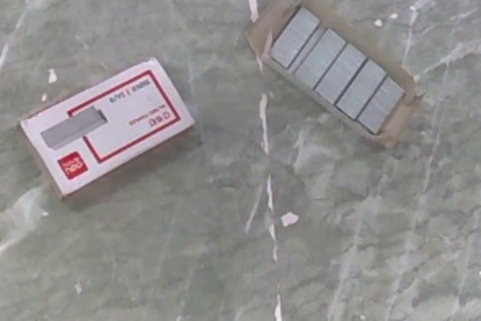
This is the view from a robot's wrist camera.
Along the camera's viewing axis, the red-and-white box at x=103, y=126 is 31 centimetres out.
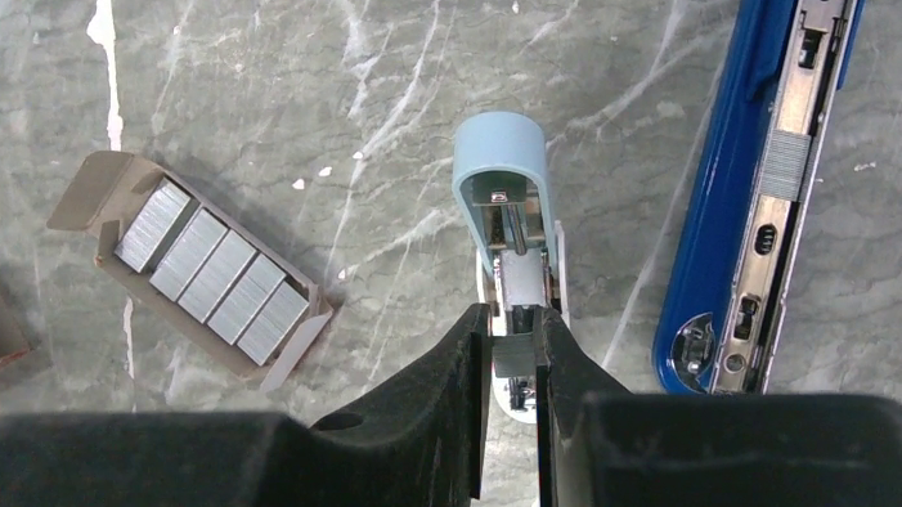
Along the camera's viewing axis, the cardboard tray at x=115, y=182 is 20 centimetres out.
